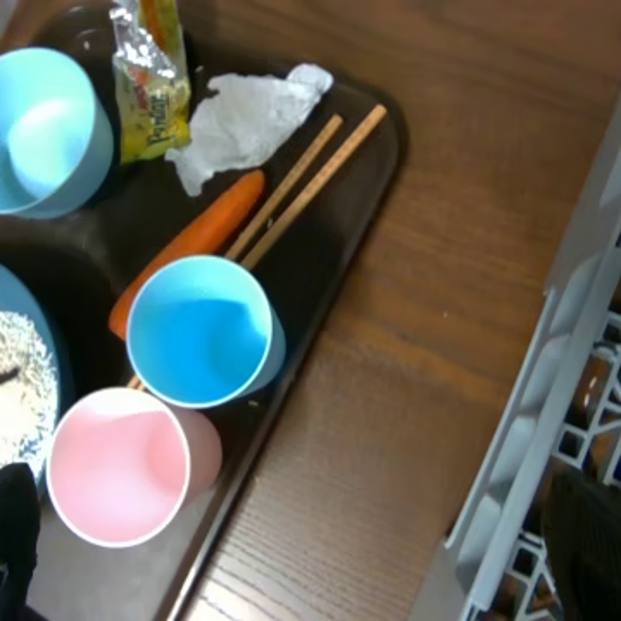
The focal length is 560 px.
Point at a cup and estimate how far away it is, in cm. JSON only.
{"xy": [206, 333], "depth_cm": 33.9}
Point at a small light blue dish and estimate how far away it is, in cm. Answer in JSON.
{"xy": [25, 135], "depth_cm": 41.2}
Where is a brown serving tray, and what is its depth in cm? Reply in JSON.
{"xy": [75, 256], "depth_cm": 39.6}
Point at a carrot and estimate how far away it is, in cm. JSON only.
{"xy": [209, 230], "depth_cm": 35.6}
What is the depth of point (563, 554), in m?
0.09
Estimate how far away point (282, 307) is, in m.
0.36
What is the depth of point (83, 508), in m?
0.28
